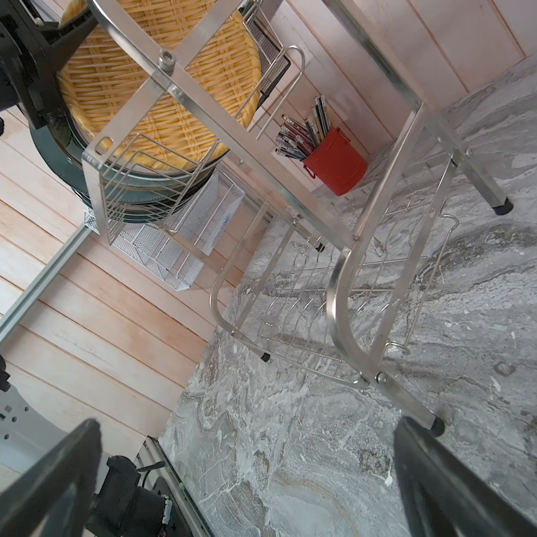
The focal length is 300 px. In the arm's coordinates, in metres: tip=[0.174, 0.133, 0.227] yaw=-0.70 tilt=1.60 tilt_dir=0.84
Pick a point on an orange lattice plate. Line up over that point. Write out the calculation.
Orange lattice plate: at (173, 127)
Where the gripper would land: below the picture
Error right in the picture ≈ 0.018 m
Error up in the picture ≈ 0.249 m
Picture right, in the arm's axes = (cos(yaw), sin(yaw)) = (cos(-0.70), sin(-0.70)) = (0.765, -0.644)
Picture up, in the arm's axes = (-sin(yaw), cos(yaw)) = (0.644, 0.765)
Move = error right × picture right + error up × picture up = 0.018 × (0.765, -0.644) + 0.249 × (0.644, 0.765) = (0.174, 0.179) m
Goal = tip + move = (0.174, 0.133) + (0.174, 0.179) = (0.348, 0.312) m
Distance to move = √(0.174² + 0.179²) = 0.250 m
Lined up before the move (within 0.02 m)? 0.250 ≥ 0.02, so no
